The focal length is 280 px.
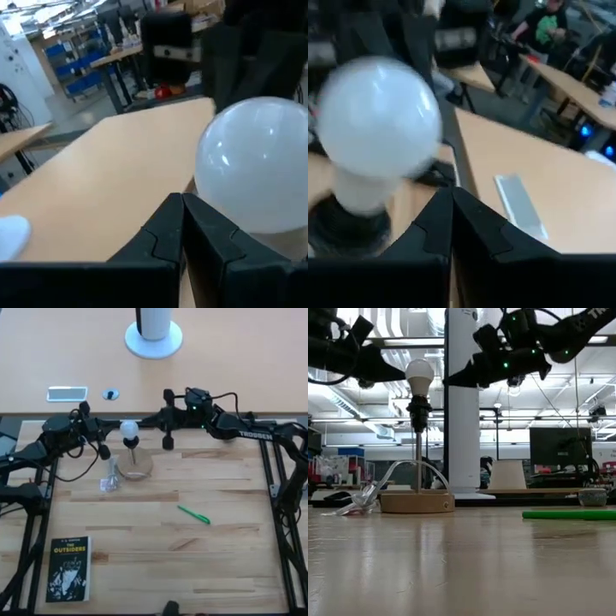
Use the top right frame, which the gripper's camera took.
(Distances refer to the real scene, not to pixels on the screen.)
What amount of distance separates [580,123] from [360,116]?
389.7 centimetres

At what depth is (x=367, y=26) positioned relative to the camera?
0.180 meters

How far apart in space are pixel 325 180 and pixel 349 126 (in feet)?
1.285

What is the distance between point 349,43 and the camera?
0.178 m

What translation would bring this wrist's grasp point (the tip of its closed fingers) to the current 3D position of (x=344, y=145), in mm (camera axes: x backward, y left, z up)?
(0, 47, 21)

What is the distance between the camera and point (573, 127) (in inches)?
148.20

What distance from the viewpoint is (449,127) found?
0.854m

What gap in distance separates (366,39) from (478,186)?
0.493 m

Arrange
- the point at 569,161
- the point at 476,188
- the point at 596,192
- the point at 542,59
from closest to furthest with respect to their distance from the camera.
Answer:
1. the point at 476,188
2. the point at 596,192
3. the point at 569,161
4. the point at 542,59

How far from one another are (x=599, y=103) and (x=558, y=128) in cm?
125.6

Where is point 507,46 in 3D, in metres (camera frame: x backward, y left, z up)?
(-3.747, -0.593, 1.423)

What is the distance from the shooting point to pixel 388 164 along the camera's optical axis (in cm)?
11.5

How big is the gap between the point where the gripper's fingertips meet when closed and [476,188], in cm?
52.4

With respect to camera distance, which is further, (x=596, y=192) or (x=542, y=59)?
(x=542, y=59)

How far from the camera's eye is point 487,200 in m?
0.606

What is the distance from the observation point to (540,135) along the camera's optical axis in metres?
3.518

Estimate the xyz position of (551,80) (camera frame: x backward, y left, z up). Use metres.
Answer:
(-2.740, -0.838, 0.697)

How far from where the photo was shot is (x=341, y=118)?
108 mm

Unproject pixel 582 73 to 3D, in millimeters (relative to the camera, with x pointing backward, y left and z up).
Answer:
(-3699, -1512, 1030)

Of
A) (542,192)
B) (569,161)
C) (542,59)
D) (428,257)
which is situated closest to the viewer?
(428,257)

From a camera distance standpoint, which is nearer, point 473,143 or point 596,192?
point 473,143

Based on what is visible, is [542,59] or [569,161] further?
[542,59]

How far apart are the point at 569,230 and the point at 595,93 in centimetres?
278.3

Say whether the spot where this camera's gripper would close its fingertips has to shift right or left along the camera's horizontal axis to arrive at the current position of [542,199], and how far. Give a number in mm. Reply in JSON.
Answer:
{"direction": "right", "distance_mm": 197}

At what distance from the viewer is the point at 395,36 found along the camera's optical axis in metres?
0.207

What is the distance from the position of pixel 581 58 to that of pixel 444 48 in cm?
409.1

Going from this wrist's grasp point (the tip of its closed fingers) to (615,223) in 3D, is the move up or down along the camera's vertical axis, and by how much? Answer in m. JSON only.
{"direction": "down", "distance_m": 0.168}
